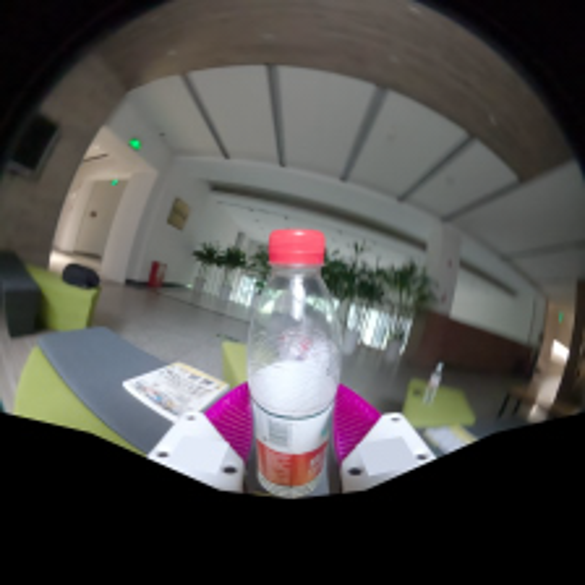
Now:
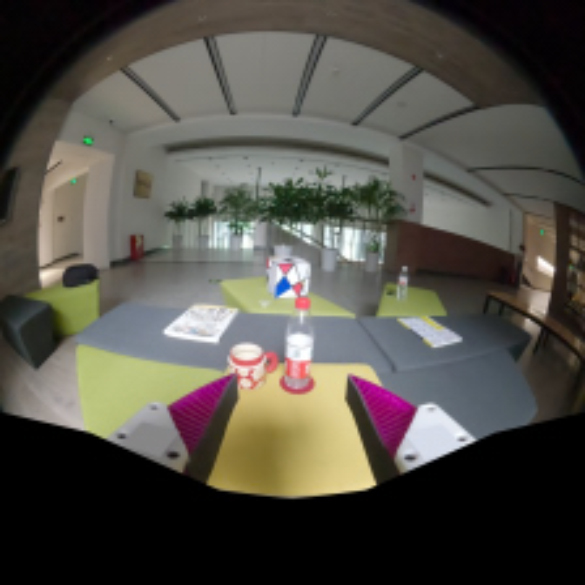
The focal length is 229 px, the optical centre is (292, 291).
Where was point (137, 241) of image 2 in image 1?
[158, 269]
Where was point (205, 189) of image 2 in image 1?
[240, 240]
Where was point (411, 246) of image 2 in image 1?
[436, 338]
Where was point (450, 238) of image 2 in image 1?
[475, 332]
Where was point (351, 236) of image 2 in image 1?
[376, 320]
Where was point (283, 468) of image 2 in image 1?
out of view
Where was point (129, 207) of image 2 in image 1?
[159, 232]
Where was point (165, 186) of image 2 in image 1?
[201, 225]
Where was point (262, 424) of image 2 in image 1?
out of view
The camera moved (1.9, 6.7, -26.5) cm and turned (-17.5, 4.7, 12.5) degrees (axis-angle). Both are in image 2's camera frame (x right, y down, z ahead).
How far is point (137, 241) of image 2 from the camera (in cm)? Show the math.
In image 1: (158, 269)
Lens distortion: too large to triangulate
Depth by eye: about 433.4 cm
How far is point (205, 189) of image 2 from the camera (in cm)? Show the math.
In image 1: (240, 240)
Lens distortion: too large to triangulate
Depth by eye: about 770.6 cm
